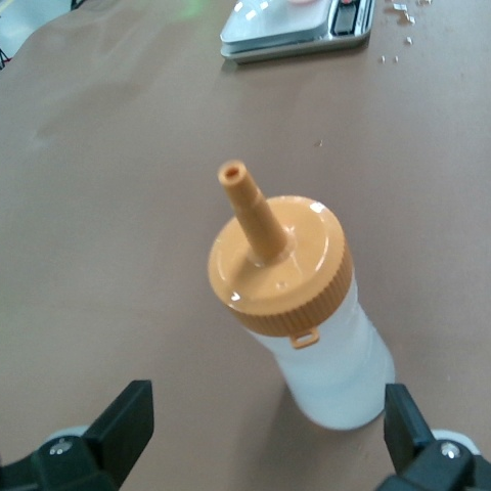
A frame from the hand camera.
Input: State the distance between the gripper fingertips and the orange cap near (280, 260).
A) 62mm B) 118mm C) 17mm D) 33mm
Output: A) 62mm
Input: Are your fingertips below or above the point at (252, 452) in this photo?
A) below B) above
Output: B) above
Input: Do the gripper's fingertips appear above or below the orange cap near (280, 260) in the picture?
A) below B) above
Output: A) below
